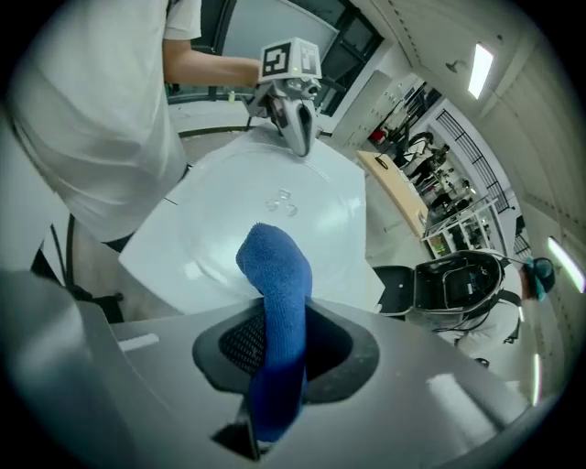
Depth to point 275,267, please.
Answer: 83 mm
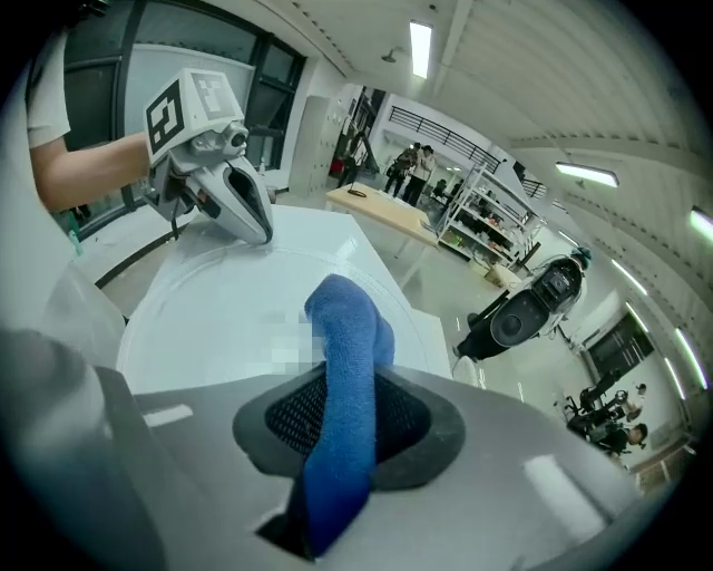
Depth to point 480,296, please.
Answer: 2627 mm
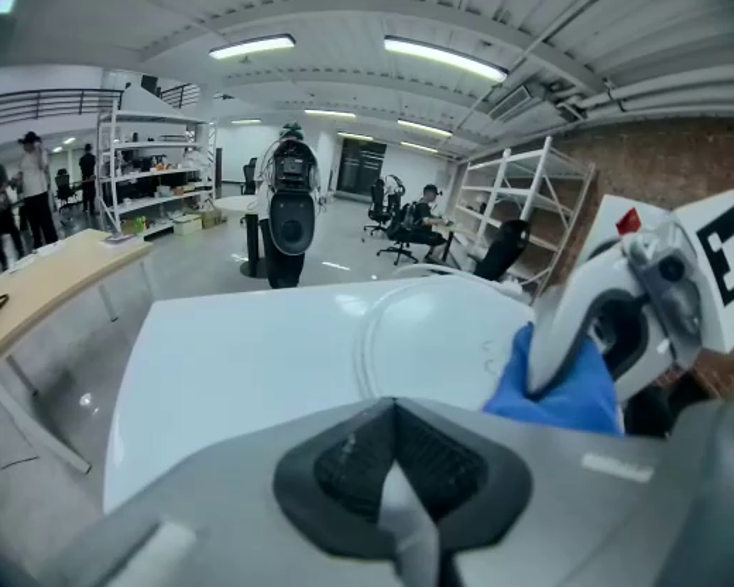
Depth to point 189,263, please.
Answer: 2203 mm
